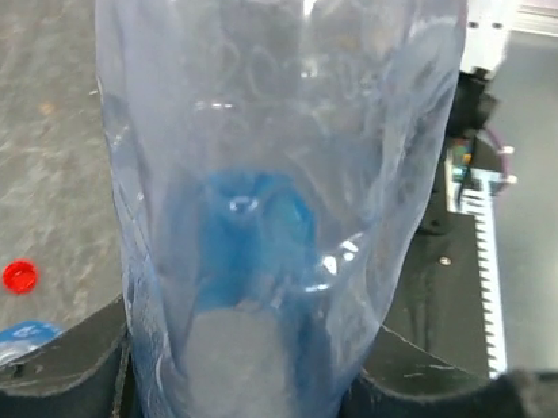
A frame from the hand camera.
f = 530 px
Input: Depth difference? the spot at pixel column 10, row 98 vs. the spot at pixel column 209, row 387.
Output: Around 520 mm deeper.
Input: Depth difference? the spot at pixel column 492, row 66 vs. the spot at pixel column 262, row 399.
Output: Around 381 mm deeper.
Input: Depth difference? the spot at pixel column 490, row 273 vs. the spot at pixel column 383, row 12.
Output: Around 464 mm deeper.
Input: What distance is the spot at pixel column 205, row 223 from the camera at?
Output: Approximately 65 mm.
